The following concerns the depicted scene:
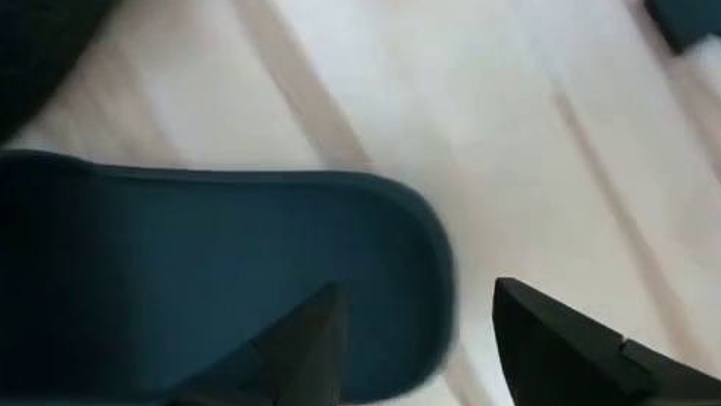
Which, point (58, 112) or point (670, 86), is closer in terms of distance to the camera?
point (670, 86)

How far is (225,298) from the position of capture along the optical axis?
19.1 centimetres

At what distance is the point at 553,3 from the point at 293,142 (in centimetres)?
11.5

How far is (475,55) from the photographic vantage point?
0.614 feet

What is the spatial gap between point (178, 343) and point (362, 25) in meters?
0.146

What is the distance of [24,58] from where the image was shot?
0.549 feet

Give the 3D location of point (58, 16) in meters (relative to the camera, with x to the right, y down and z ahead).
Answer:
(-0.100, -0.062, 0.164)

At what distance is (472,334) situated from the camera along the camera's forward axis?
0.189 metres

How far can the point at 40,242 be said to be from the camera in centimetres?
18.0

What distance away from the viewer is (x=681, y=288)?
0.181 meters

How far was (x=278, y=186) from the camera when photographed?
188mm

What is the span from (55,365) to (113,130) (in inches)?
3.65

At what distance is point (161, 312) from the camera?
193 millimetres

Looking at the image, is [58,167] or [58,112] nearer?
[58,167]

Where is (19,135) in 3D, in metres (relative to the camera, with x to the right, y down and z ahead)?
(-0.141, -0.028, 0.204)

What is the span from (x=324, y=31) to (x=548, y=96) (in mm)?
92

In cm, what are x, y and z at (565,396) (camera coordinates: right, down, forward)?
(3.2, 3.0, 7.1)

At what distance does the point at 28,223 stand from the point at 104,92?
0.060 m

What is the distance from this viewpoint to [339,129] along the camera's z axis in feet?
0.631

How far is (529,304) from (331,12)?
147 mm
